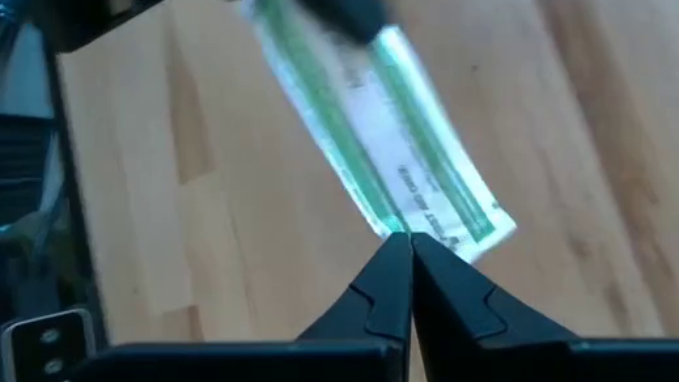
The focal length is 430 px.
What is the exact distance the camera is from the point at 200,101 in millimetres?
252

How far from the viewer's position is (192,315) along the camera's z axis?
25.8 cm

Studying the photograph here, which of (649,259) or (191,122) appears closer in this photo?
(649,259)

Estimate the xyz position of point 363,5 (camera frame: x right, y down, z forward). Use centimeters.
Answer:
(0.6, -4.4, 9.9)

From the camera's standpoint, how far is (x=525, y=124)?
156 mm

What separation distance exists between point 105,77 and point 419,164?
27.3 centimetres

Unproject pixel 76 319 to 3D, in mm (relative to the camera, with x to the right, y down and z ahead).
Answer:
(-170, 83, 292)

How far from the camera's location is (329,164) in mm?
205

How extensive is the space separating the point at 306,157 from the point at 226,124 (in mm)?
58

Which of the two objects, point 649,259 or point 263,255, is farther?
point 263,255

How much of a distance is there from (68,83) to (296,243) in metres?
0.237

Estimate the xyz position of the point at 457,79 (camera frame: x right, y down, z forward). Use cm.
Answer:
(4.9, -4.6, 17.0)

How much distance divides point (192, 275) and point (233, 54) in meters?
0.129

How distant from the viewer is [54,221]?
1.076 feet

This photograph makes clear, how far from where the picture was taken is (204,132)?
25.0 centimetres

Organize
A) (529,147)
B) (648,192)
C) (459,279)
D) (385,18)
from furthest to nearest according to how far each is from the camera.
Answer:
(529,147)
(648,192)
(385,18)
(459,279)

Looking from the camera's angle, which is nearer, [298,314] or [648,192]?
[648,192]

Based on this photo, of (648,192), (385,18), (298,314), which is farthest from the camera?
(298,314)

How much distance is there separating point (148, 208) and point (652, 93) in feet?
0.892

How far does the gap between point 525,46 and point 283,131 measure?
12.1 cm

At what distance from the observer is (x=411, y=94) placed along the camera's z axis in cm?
10.9

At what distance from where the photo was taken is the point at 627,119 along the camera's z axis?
0.451ft

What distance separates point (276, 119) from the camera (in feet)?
0.727
